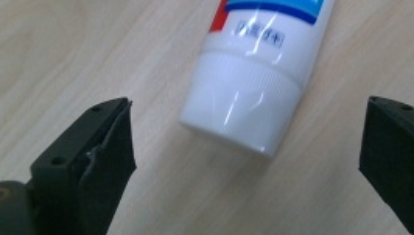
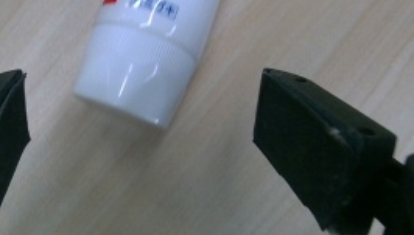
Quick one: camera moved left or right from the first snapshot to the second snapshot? Right
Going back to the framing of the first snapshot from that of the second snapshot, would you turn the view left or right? Left
